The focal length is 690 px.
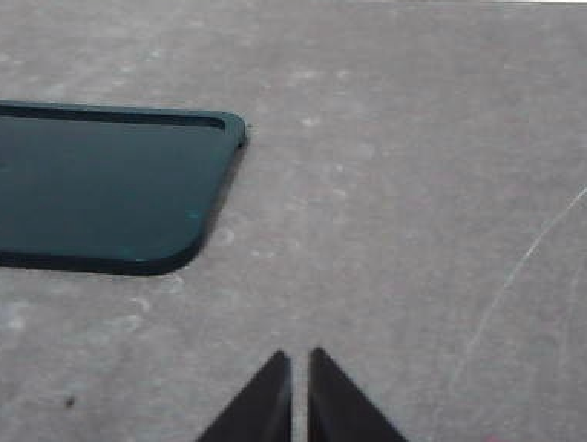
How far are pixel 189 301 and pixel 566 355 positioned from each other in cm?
16.1

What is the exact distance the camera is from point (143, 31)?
1.980 feet

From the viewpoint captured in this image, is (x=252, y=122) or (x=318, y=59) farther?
(x=318, y=59)

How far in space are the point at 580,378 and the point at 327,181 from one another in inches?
6.88

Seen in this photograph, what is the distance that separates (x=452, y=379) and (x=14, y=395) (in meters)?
0.170

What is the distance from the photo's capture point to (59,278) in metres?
0.327

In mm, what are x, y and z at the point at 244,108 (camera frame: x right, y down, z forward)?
(-34, -78, 476)

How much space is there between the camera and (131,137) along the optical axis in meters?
0.436

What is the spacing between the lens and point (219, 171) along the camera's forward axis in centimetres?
39.3

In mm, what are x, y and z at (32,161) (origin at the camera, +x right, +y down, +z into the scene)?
(-154, -35, 411)

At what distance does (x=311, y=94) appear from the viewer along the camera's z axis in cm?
49.2

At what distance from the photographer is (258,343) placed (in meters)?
0.290

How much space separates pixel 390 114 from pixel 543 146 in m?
0.100

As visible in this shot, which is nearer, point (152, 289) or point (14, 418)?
point (14, 418)

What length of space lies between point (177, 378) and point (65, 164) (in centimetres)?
18.6

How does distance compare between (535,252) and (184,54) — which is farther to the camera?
(184,54)

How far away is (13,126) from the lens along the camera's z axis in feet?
1.479

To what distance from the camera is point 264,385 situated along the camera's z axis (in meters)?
0.106

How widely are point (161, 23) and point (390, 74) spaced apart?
227mm

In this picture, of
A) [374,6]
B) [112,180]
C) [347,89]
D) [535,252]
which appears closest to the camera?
[535,252]

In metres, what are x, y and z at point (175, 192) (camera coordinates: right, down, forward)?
(-0.065, -0.016, 0.379)

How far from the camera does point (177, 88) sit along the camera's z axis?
1.656 ft

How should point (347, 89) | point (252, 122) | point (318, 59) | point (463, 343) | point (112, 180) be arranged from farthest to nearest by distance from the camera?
point (318, 59) → point (347, 89) → point (252, 122) → point (112, 180) → point (463, 343)
